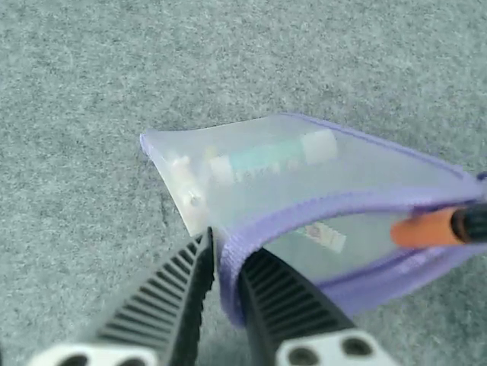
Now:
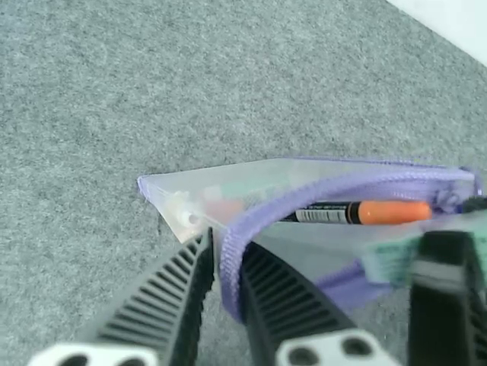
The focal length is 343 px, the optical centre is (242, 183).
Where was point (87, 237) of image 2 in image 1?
[97, 244]
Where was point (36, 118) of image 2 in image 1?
[18, 139]
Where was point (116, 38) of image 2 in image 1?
[77, 37]
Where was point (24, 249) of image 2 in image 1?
[40, 269]
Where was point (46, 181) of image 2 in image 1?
[43, 200]
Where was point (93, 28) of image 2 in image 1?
[52, 34]
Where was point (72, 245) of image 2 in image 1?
[84, 255]
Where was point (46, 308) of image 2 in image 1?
[74, 321]
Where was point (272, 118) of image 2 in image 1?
[256, 80]
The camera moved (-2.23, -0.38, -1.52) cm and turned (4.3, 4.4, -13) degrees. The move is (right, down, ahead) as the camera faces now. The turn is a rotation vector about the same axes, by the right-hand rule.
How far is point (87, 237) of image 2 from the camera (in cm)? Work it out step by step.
Same point in image 1: (97, 244)
Lens distortion: small
With the camera's turn undone = (97, 244) rotated by (-4.3, -4.4, 13) degrees = (49, 234)
Parallax in x = 49 - 87 = -38 px
Pixels from centre = 49 - 242 = -193 px
Depth = (focal length * move right - pixels from centre * move ahead) / parallax = (343 * (-2.23) - (-193) * (-1.52)) / (-38) = (-764.89 - 293.36) / (-38) = -1058.25 / (-38) = 27.8 cm
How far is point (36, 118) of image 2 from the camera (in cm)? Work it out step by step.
Same point in image 1: (18, 139)
Lens distortion: small
With the camera's turn undone = (18, 139) rotated by (-4.3, -4.4, 13) degrees = (-4, 109)
Parallax in x = -4 - 36 = -40 px
Pixels from centre = -4 - 242 = -246 px
Depth = (focal length * move right - pixels from centre * move ahead) / parallax = (343 * (-2.23) - (-246) * (-1.52)) / (-40) = (-764.89 - 373.92) / (-40) = -1138.81 / (-40) = 28.5 cm
